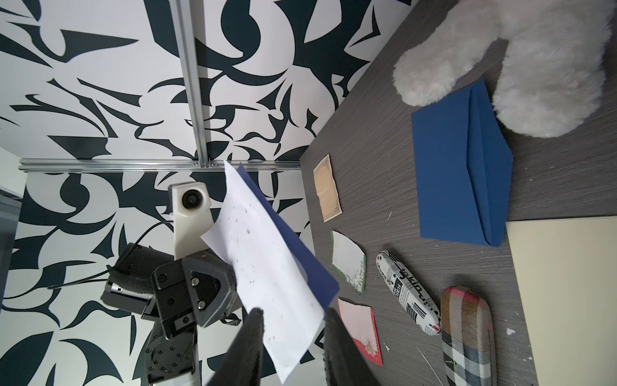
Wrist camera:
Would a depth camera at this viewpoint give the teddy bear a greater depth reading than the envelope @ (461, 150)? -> No
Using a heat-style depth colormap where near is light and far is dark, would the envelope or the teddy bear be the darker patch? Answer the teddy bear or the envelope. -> The envelope
